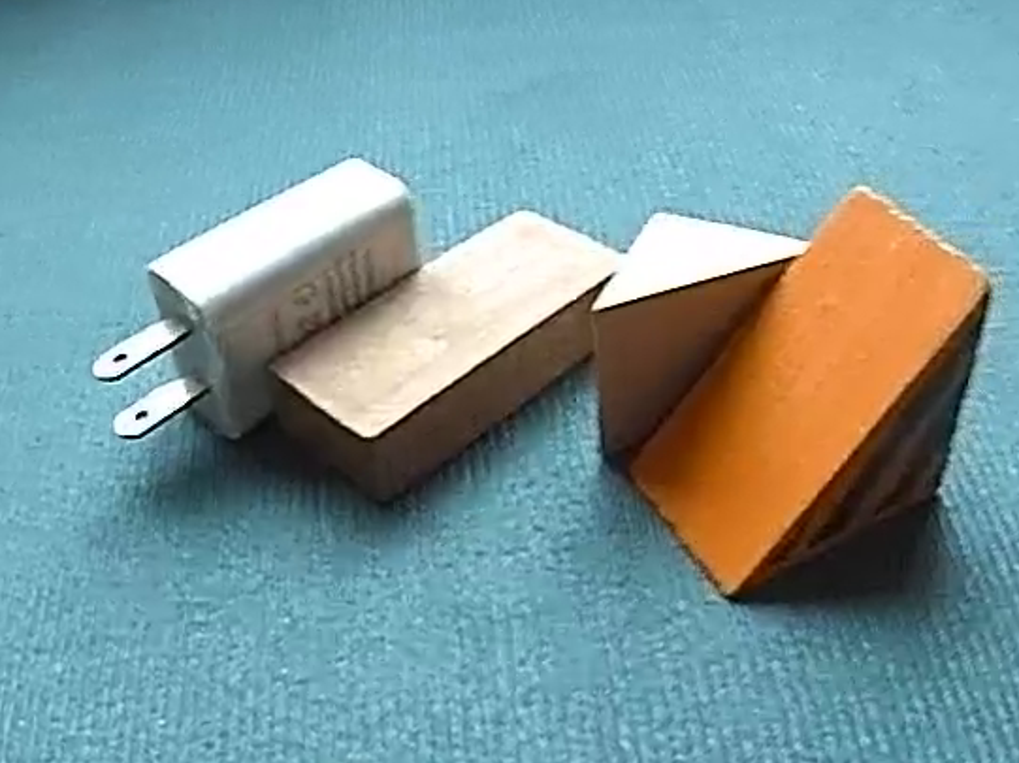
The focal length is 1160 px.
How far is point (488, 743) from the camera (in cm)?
15.1
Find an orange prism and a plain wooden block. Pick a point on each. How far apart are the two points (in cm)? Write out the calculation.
Orange prism: pixel (820, 426), depth ~ 16.2 cm
Plain wooden block: pixel (452, 351), depth ~ 18.1 cm
Difference in the image plane ~ 5.7 cm
Depth difference = 18.1 - 16.2 = 1.9 cm
Straight-line distance = sqrt(difference in the image plane**2 + depth difference**2) = sqrt(5.7**2 + 1.9**2) = 6.0 cm
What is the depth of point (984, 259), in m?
0.223
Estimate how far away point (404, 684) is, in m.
0.157
